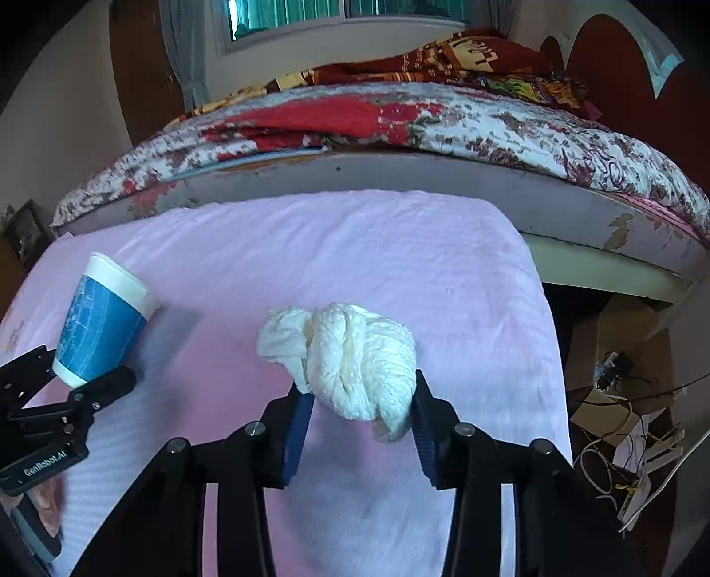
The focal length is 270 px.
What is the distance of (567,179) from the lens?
0.248 m

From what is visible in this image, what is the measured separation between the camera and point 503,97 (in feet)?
1.777

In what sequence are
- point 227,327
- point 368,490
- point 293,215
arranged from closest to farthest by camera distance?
point 368,490
point 227,327
point 293,215

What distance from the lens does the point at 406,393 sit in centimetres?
9.3

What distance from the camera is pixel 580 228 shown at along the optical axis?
0.971 feet

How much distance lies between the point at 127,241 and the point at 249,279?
28.3 cm

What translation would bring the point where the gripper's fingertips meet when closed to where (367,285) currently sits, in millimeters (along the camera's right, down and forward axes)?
(5, -50, 54)

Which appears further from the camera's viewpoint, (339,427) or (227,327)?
(227,327)

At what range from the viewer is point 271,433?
0.076 metres

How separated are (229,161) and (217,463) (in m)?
0.387

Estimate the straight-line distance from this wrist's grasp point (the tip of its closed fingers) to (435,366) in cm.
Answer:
4.2

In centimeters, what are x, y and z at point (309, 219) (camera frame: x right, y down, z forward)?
(-4.6, -8.2, 24.7)

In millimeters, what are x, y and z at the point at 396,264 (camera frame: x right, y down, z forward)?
(28, -30, 195)

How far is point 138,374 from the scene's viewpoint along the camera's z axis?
0.489 feet

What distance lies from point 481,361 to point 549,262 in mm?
355

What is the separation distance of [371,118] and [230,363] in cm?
30.6

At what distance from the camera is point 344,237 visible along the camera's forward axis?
0.222 m

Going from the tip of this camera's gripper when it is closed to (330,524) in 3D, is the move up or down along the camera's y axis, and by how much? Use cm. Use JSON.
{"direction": "down", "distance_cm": 6.1}

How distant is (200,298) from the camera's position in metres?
0.193

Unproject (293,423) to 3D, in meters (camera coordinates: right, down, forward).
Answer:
(-0.021, 0.039, 0.083)

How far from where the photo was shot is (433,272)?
0.186 meters

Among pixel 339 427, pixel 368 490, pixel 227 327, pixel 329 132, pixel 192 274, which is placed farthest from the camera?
pixel 329 132

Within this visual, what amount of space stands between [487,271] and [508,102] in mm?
627

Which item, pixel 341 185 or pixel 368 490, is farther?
pixel 341 185

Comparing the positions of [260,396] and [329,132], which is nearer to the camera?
[260,396]

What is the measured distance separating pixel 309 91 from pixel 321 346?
73.6cm

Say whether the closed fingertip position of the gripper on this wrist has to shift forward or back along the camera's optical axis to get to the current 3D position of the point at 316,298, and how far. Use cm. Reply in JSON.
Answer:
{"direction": "forward", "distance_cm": 5.1}
